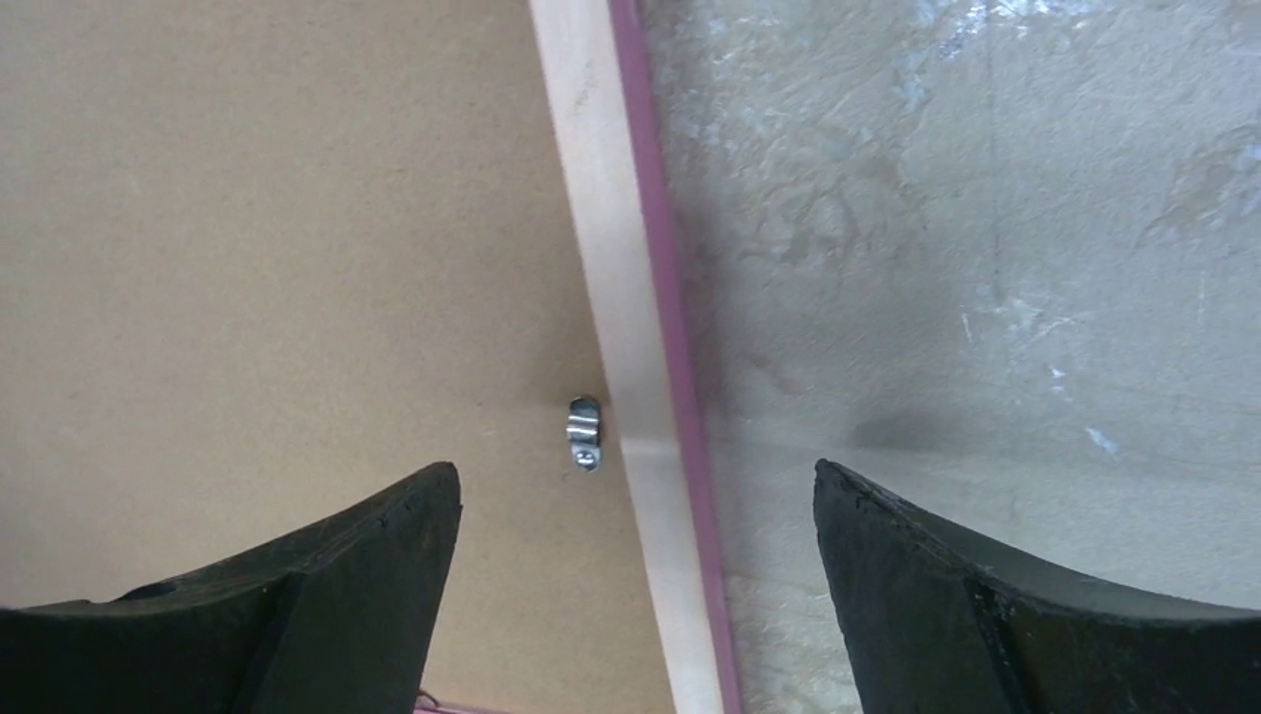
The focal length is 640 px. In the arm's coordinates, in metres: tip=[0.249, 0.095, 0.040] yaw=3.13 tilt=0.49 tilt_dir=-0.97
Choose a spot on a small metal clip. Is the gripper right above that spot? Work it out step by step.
Small metal clip: at (585, 408)
Spot straight below the gripper: (653, 429)
Gap right in the picture ~ -0.020 m
Gap up in the picture ~ 0.001 m
Picture right, in the arm's axes = (cos(yaw), sin(yaw)) = (cos(3.13), sin(3.13)) = (-1.000, 0.012)
Picture up, in the arm's axes = (-sin(yaw), cos(yaw)) = (-0.012, -1.000)
Move = gap right * picture right + gap up * picture up = -0.020 * (-1.000, 0.012) + 0.001 * (-0.012, -1.000) = (0.020, -0.001) m
Goal = tip + move = (0.249, 0.095) + (0.020, -0.001) = (0.269, 0.094) m
Distance to move = sqrt(0.020**2 + (-0.001)**2) = 0.02002 m
Lined up (within 0.02 m)? 0.02002 >= 0.02, so no
